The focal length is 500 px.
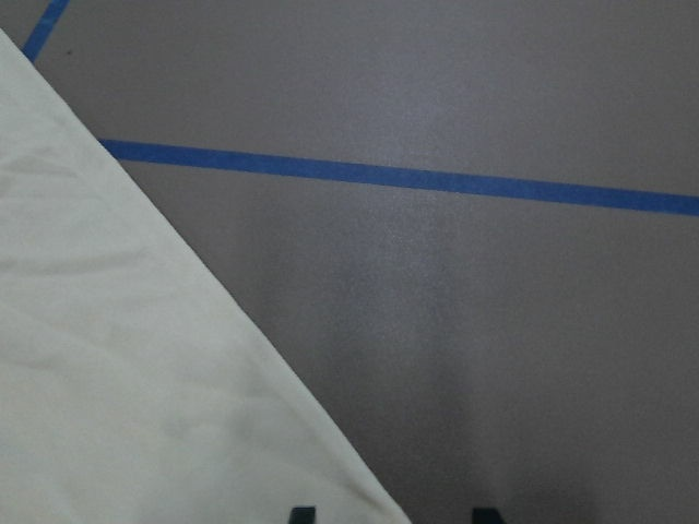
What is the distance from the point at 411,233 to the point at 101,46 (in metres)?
0.187

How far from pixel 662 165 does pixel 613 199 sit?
0.032 metres

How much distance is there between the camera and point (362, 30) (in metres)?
0.262

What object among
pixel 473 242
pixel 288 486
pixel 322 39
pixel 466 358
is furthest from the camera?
pixel 322 39

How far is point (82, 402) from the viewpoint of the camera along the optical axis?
0.176m

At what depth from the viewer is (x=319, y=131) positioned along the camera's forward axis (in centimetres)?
23.2

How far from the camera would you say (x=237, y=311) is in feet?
0.631

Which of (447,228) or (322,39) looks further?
(322,39)

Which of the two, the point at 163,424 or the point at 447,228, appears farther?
the point at 447,228

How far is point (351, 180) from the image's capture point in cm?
22.0

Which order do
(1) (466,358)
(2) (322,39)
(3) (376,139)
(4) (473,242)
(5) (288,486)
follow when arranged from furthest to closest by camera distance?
(2) (322,39) → (3) (376,139) → (4) (473,242) → (1) (466,358) → (5) (288,486)

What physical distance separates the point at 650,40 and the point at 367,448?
0.247 meters

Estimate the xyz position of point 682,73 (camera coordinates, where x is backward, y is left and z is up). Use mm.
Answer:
(-248, -164, 92)

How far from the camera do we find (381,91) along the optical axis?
9.57 inches

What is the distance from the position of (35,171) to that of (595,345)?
24.2cm

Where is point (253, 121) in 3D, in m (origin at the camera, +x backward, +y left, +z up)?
(-0.235, 0.045, 0.064)

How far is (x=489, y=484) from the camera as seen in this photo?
0.548ft

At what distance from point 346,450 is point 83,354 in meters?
0.102

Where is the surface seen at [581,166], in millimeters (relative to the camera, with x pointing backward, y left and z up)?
(-223, -102, 42)

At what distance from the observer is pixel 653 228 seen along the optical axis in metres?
0.210

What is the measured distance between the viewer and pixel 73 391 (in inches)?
7.01

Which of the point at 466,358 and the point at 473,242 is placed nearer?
the point at 466,358

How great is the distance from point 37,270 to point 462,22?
232 millimetres
